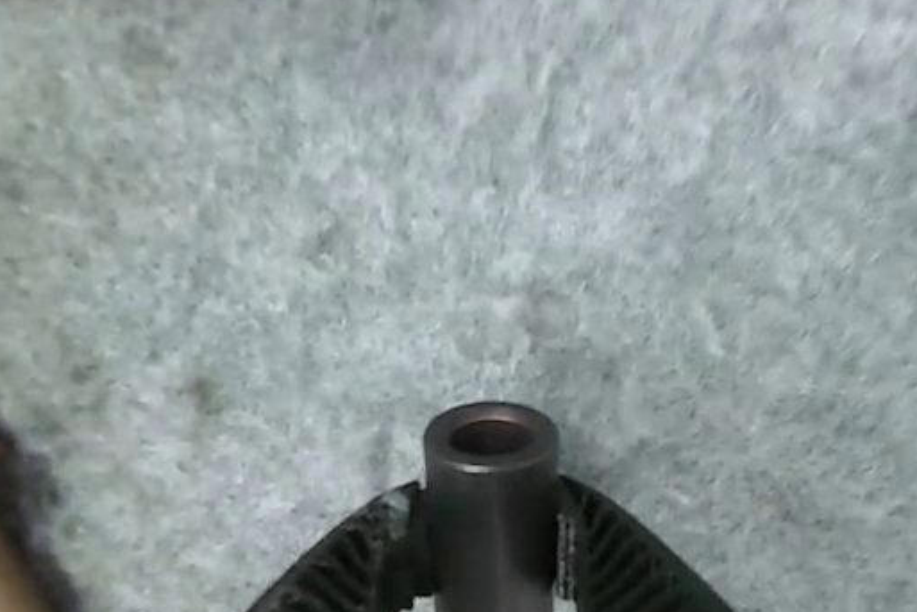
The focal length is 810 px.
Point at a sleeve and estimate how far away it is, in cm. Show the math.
Pixel: (494, 487)
Edge pixels: (428, 530), (555, 534)
Apparent size = √((555 − 428)² + (534 − 530)²) = 127 px
Physical size ≈ 1.9 cm
Depth = focal length × physical size / apparent size = 810 × 1.9 / 127 = 12.1 cm
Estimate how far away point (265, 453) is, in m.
0.132
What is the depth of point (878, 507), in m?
0.143
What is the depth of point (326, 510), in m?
0.135
